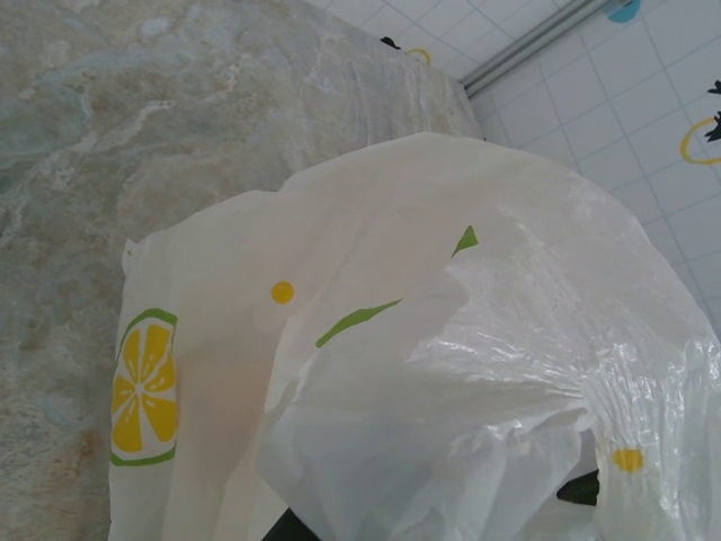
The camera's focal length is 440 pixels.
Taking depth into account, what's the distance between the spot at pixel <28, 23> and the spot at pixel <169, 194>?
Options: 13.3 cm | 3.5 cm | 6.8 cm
13.3 cm
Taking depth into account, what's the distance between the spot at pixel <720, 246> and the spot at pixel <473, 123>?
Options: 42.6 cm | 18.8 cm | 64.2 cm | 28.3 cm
42.6 cm
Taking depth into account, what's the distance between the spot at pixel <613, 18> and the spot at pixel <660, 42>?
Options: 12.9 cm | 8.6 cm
8.6 cm
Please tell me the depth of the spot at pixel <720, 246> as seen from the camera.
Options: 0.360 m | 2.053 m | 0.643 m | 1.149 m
0.643 m
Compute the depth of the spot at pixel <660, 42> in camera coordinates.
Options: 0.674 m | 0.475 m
0.674 m
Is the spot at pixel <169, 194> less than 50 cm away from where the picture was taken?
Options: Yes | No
Yes
